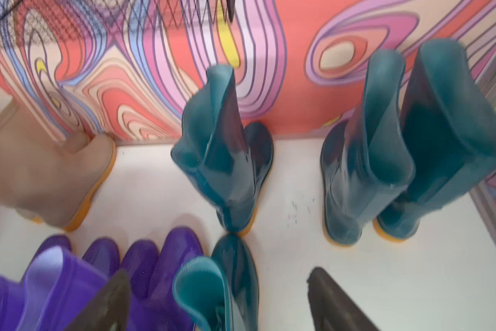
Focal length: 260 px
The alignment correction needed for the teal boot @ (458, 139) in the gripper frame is 0.224 m to the right and 0.023 m down.
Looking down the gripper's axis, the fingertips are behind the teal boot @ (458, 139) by 0.156 m.
